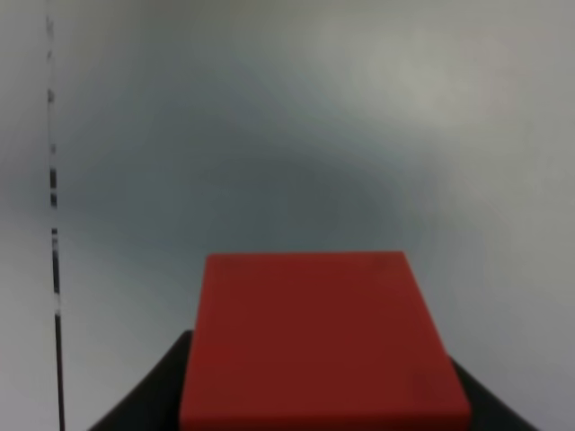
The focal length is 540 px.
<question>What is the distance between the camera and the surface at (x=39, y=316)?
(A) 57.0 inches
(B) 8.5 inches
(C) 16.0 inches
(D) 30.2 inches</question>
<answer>(B)</answer>
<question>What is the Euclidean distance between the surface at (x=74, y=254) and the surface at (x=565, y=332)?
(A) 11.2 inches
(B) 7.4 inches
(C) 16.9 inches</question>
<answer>(B)</answer>
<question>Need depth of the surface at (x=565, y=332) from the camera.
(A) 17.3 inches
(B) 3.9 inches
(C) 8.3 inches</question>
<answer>(C)</answer>
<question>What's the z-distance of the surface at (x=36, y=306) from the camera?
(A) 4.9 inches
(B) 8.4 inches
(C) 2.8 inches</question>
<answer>(B)</answer>
